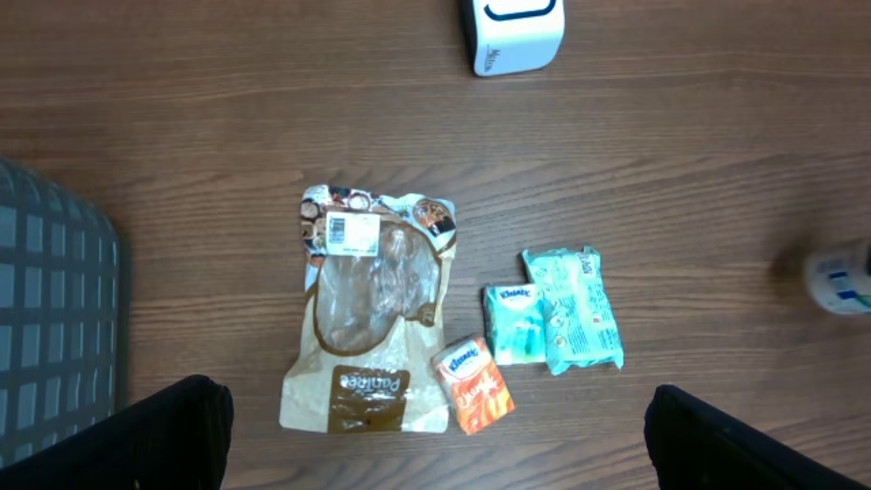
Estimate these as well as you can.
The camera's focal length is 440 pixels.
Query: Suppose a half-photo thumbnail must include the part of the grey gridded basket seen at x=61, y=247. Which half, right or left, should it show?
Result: left
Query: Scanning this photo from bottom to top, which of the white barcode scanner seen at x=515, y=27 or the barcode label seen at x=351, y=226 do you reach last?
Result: the white barcode scanner
